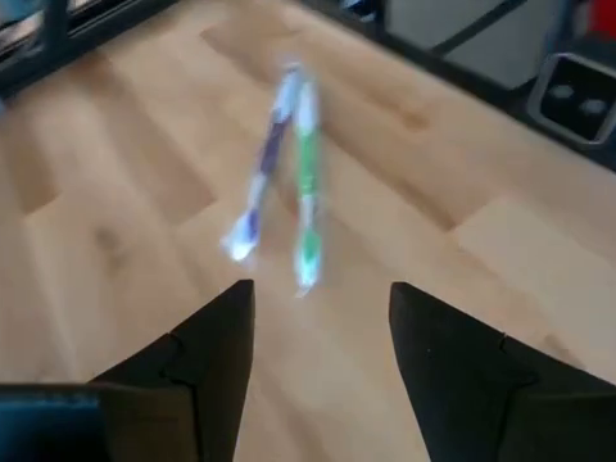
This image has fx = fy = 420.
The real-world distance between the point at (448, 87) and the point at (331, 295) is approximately 7.2 in.
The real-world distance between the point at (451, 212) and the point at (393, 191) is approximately 1.4 in.
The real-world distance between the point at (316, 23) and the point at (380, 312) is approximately 11.7 in.
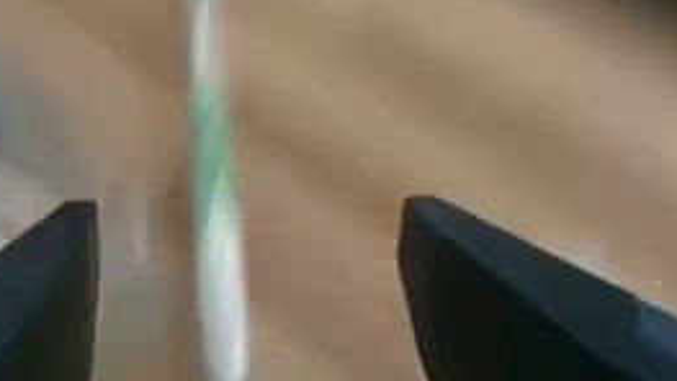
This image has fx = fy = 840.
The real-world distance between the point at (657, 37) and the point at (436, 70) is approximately 3.0 in.
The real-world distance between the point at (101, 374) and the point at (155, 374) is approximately 0.6 in.
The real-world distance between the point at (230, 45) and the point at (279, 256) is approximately 3.2 in.
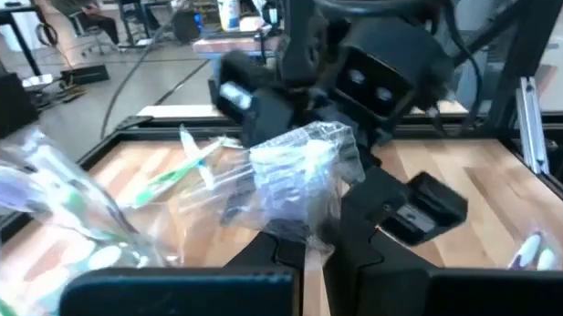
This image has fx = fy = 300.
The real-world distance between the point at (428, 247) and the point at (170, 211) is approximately 13.3 in.
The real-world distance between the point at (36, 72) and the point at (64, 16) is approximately 36.5 in.
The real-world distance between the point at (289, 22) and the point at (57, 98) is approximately 158.3 in.
